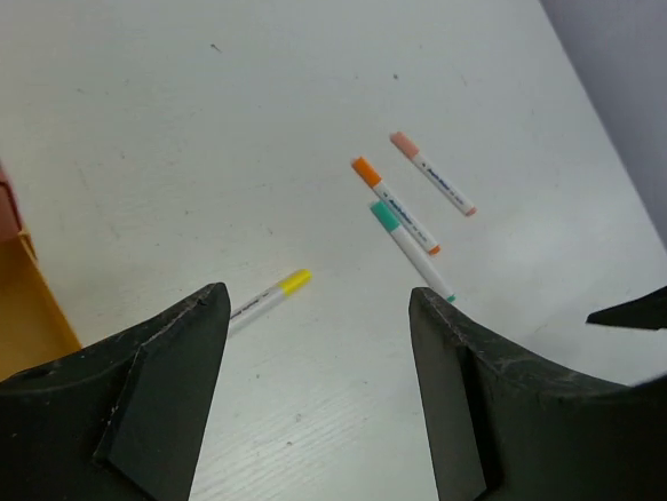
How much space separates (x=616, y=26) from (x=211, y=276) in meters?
0.743

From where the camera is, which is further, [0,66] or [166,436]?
[0,66]

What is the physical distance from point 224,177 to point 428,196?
21.8 centimetres

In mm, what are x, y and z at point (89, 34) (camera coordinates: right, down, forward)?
(-195, -173, 354)

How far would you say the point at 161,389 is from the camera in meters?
0.095

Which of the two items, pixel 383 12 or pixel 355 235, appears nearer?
pixel 355 235

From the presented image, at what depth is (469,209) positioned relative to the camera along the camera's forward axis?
1.612ft

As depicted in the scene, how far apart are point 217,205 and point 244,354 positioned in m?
0.121

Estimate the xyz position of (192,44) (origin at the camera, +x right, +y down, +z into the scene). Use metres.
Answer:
(-0.125, -0.184, 0.396)

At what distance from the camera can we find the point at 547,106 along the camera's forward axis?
639 mm

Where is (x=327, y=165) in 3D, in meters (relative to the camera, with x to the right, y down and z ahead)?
(-0.005, -0.081, 0.427)

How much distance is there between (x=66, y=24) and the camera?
0.348 metres

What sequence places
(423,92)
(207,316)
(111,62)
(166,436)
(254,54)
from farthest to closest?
(423,92)
(254,54)
(111,62)
(207,316)
(166,436)

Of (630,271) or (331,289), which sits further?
(630,271)

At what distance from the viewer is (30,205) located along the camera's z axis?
30.2 centimetres

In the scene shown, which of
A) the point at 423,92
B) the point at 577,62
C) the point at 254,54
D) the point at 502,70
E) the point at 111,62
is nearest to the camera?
the point at 111,62

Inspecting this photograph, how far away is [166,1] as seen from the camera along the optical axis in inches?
15.55

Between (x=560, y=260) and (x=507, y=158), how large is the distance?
5.60 inches

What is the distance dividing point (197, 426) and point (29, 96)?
31.5cm

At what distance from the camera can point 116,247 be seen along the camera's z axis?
320mm

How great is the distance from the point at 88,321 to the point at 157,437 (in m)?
0.243

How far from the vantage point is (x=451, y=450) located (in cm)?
9.7

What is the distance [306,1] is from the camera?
47.4cm
